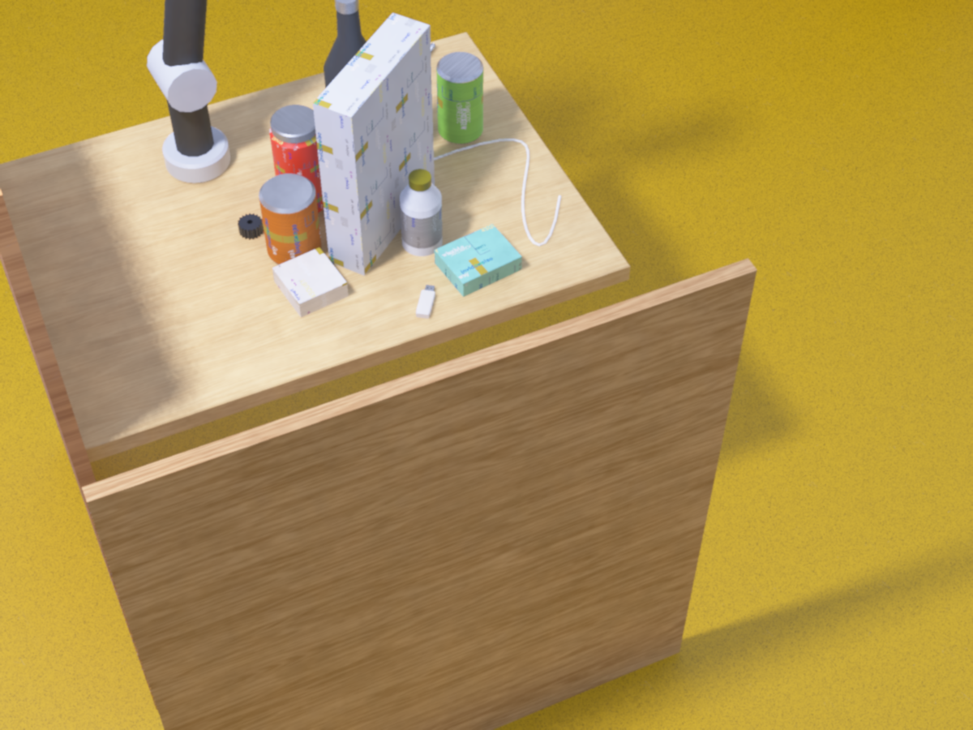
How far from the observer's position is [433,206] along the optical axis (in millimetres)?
2045

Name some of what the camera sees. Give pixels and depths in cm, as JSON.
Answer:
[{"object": "USB stick", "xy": [426, 302], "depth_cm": 204.1}]

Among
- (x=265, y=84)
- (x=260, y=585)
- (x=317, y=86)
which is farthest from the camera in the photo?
(x=265, y=84)

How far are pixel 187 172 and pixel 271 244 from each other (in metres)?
0.202

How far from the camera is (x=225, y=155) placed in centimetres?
219.0

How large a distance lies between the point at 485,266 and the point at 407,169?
0.170m

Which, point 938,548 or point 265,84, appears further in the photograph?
point 265,84

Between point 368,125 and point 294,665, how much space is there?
2.255ft

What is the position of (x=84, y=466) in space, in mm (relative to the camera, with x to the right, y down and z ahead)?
(-493, 125, 1905)

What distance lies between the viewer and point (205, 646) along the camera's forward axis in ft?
6.085

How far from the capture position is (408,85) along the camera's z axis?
6.510ft

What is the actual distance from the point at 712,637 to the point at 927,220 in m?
1.066

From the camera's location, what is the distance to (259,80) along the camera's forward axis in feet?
10.912

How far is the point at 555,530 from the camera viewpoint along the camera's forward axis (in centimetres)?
200.8

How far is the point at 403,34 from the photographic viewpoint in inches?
77.34

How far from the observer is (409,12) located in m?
3.476

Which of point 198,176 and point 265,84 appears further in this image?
point 265,84

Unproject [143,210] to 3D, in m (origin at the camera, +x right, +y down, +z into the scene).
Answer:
(-0.476, -0.215, 2.160)
